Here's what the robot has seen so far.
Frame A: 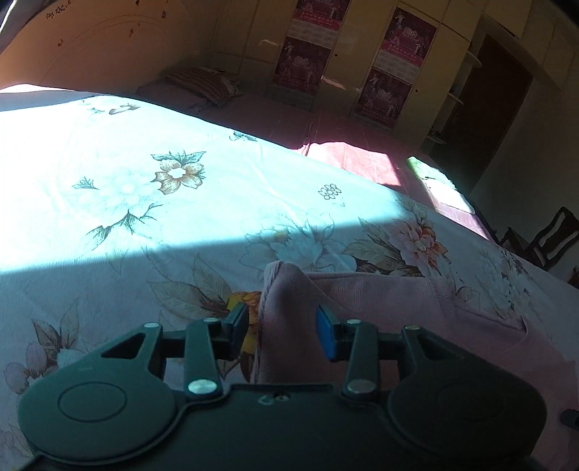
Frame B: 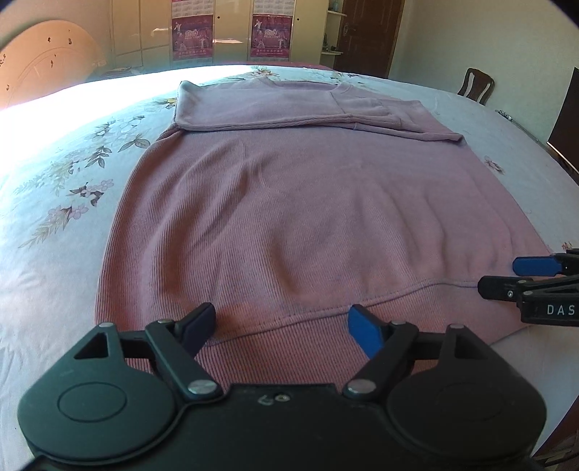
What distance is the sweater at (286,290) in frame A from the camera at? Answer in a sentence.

That's 166 mm.

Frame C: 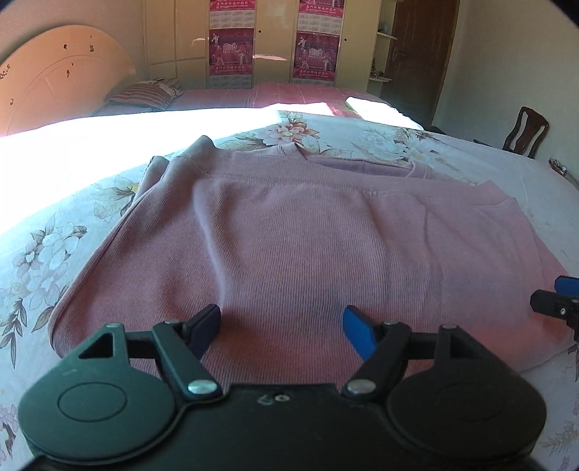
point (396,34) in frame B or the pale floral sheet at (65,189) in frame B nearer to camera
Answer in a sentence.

The closer one is the pale floral sheet at (65,189) in frame B.

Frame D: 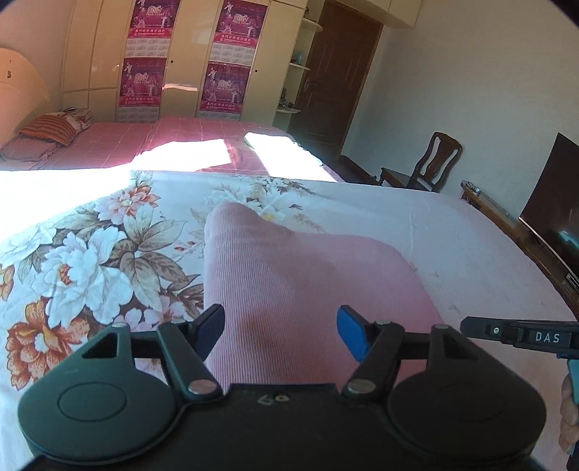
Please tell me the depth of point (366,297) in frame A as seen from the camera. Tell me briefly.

209 mm, roughly.

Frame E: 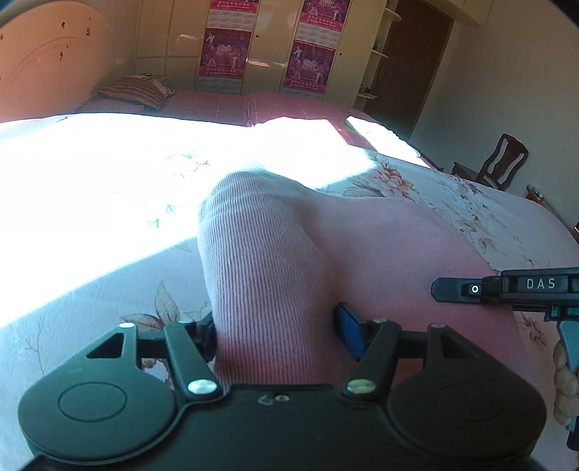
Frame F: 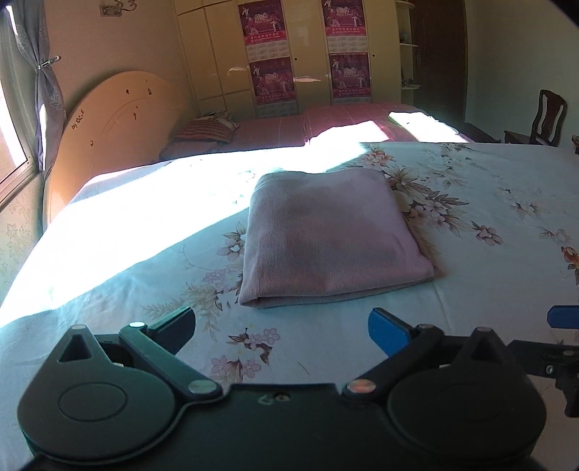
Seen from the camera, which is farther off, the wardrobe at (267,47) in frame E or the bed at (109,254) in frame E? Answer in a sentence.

The wardrobe is the farther one.

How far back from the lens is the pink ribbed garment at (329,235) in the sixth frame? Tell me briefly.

Maybe 351 mm.

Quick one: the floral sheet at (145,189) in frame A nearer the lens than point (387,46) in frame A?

yep

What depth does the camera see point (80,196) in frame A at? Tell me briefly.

199 mm.

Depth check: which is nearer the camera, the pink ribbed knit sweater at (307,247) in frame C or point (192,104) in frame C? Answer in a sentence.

The pink ribbed knit sweater at (307,247) in frame C is in front.

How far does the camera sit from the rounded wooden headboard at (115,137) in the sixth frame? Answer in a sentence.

It's roughly 1135 mm from the lens.

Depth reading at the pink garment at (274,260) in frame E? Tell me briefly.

Close to 136 mm.

